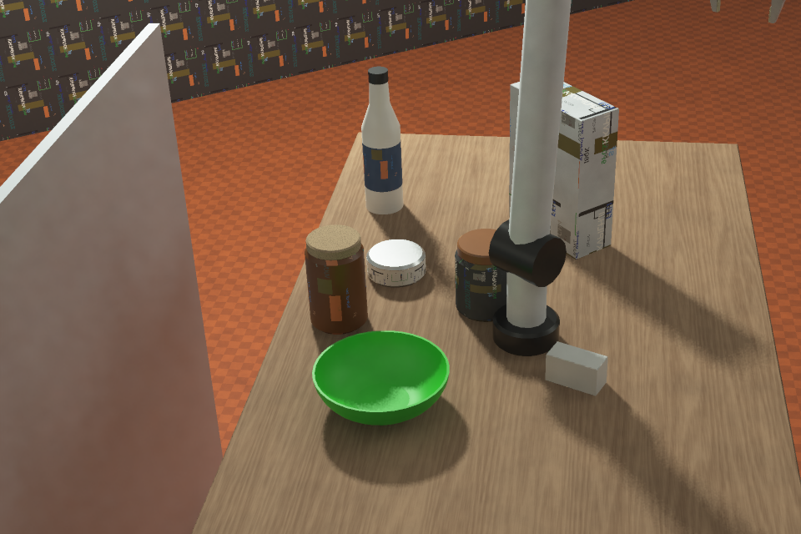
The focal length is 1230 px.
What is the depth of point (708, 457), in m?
1.419
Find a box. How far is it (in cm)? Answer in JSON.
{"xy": [576, 368], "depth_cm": 152.0}
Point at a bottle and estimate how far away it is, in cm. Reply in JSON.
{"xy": [381, 148], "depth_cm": 188.2}
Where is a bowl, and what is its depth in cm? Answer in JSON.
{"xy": [380, 376], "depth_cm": 156.7}
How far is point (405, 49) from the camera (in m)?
4.767
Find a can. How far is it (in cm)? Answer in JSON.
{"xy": [395, 263], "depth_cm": 174.7}
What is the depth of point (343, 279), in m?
1.611
